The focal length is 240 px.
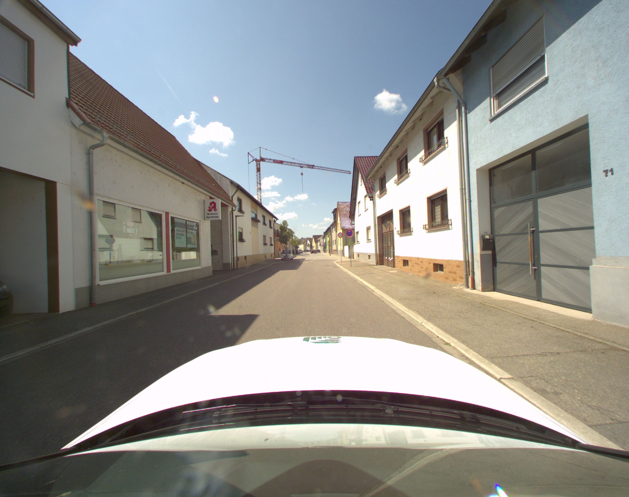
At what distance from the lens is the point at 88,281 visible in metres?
6.85

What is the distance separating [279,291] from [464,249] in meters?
6.29

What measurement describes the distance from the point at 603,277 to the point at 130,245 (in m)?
13.4

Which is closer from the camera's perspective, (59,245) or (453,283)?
(59,245)

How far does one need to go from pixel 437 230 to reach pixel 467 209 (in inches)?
79.2

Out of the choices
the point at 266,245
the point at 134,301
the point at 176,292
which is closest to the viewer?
the point at 134,301

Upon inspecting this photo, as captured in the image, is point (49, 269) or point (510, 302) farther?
point (49, 269)

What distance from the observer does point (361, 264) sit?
20827 mm

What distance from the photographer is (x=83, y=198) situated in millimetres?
6785

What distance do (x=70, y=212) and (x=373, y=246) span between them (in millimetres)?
16982

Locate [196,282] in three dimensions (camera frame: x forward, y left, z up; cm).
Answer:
(1185, 618, -177)

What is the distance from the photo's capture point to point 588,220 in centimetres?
418

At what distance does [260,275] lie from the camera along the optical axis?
49.4 feet

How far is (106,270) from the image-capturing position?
753 cm

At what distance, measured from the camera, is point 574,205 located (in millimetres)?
4669

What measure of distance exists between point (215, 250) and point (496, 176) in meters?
18.0

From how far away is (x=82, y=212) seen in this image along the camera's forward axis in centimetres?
675

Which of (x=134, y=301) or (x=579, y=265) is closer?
(x=579, y=265)

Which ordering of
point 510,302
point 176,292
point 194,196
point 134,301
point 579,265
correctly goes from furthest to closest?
point 194,196, point 176,292, point 134,301, point 510,302, point 579,265

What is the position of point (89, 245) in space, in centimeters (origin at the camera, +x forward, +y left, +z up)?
(692, 675, 3)

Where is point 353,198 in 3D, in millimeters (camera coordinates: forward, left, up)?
(25703, -3790, 5197)

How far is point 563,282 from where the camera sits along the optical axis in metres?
4.93

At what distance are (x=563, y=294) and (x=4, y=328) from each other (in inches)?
458
